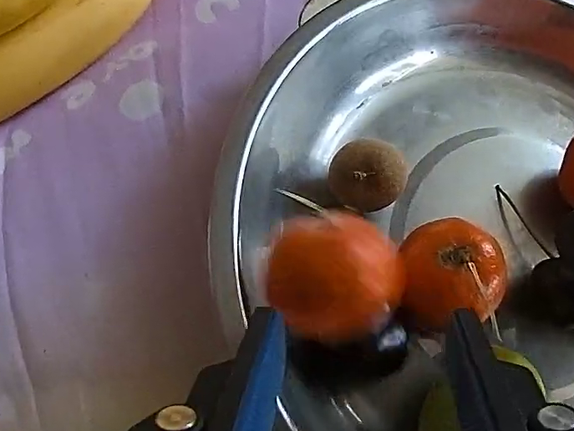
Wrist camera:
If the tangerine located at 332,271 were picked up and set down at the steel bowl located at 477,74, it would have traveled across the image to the right.
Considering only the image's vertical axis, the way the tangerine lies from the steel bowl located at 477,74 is down.
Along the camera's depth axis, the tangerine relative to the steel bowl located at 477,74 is closer.
